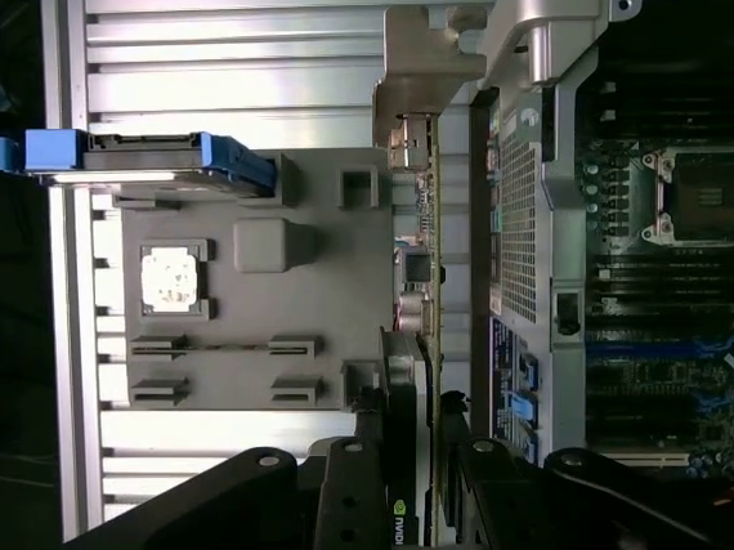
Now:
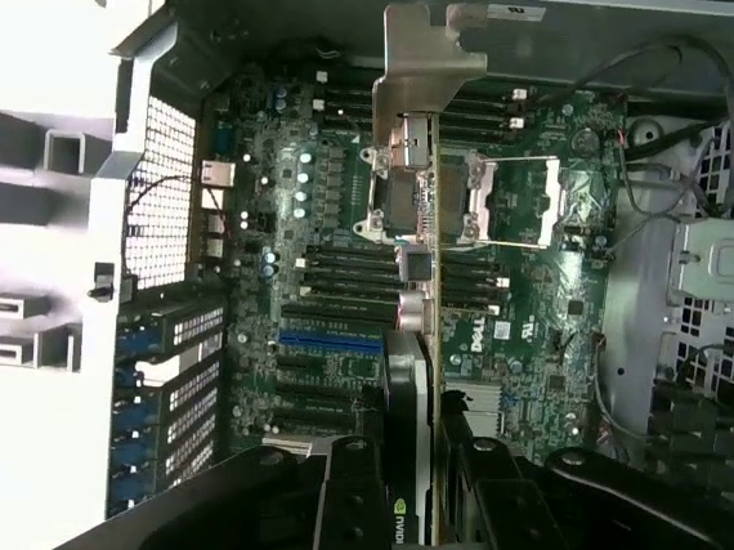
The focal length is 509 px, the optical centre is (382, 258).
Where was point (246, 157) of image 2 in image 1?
hidden
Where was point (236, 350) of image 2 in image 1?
hidden
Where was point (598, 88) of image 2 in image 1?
out of view
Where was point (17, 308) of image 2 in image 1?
[306, 350]
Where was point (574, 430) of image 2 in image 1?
out of view
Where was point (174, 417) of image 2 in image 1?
hidden
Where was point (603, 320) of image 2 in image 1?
out of view
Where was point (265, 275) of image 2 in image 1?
hidden
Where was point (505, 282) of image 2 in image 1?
out of view
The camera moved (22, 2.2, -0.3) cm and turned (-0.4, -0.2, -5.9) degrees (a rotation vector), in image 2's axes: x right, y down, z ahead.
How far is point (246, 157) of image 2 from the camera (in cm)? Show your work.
Match in image 1: hidden, so can't triangulate
Estimated depth ≈ 37.5 cm
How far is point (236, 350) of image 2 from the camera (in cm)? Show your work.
Match in image 1: hidden, so can't triangulate
Estimated depth ≈ 39.5 cm
